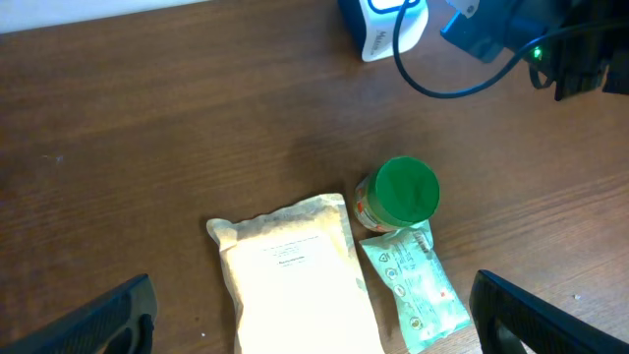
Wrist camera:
If the packet at (291,266) tows the teal pouch behind it, which way is the pair heading in the image, right or left?
Answer:
Left.
Does nudging the teal pouch on its left side, as the camera sees it, move it farther or closer, relative to the packet at (291,266)?
Answer:
Farther.
